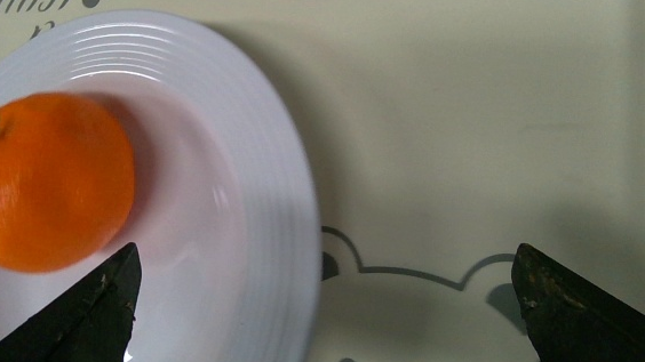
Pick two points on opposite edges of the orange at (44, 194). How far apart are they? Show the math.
Actual size: about 6.9 cm
Endpoints: (1, 107), (77, 260)
Apparent size = sqrt((77 - 1)^2 + (260 - 107)^2) = 171 px
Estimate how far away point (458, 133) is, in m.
0.170
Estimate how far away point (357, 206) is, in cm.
17.6
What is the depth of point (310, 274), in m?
0.149
